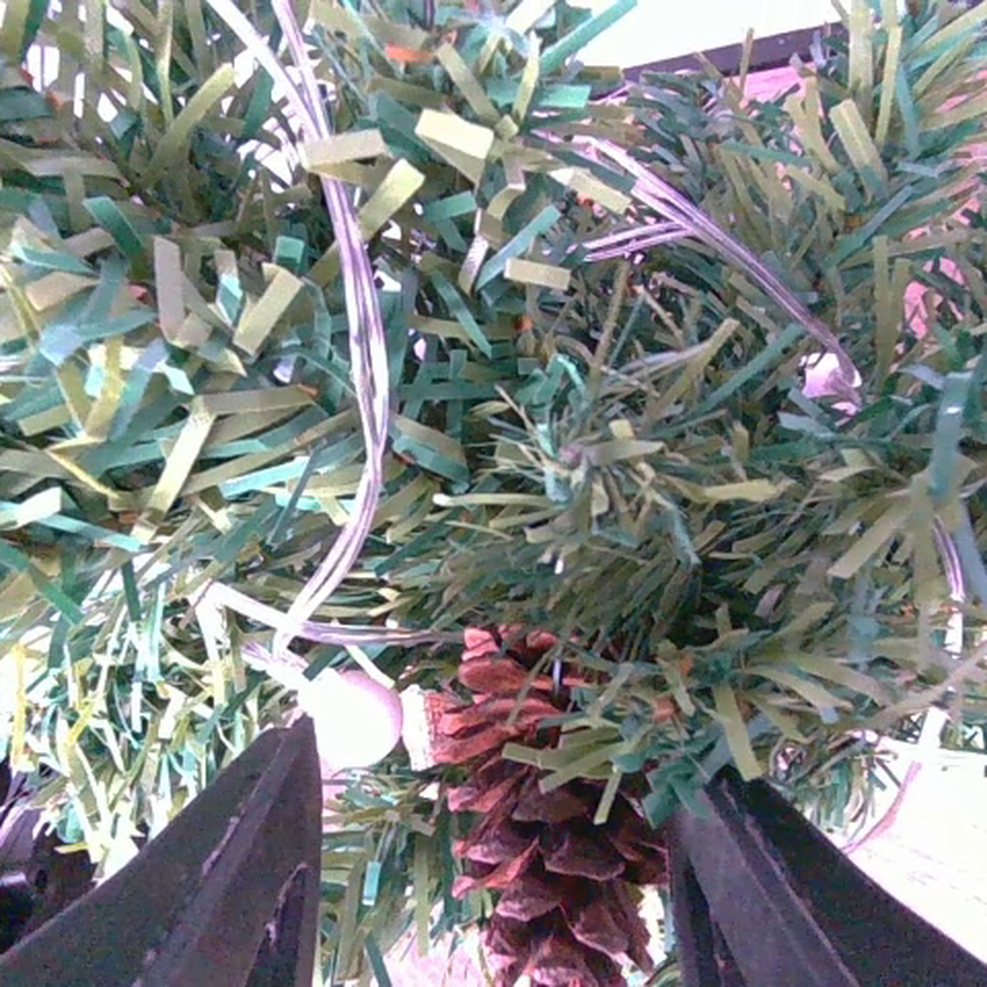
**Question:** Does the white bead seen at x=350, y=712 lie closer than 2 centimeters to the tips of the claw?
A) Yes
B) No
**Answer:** B

